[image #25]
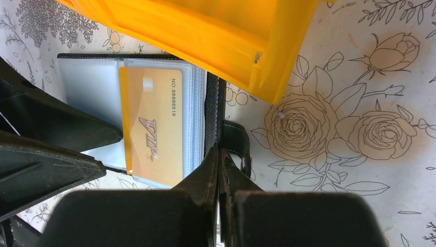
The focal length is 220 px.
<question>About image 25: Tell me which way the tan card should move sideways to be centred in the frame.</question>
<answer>Right.</answer>
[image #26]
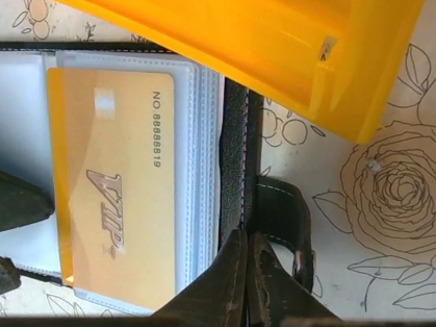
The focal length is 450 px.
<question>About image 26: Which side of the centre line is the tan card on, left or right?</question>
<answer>Left.</answer>
